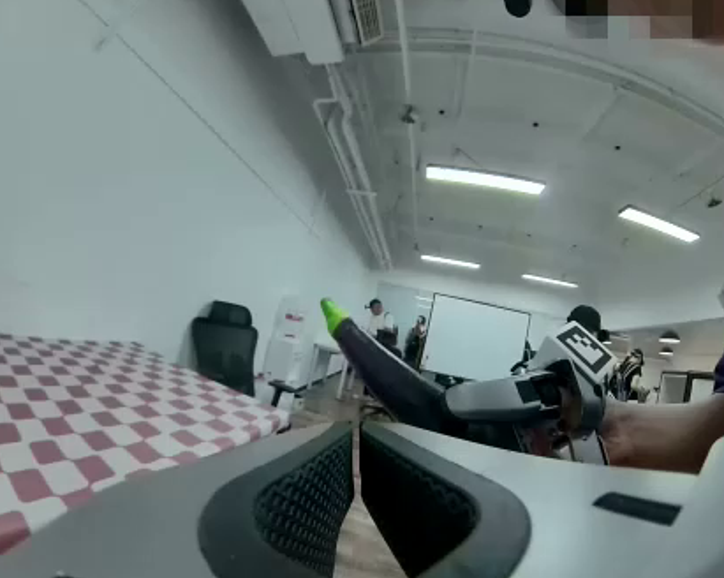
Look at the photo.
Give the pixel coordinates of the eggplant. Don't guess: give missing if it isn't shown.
(381, 355)

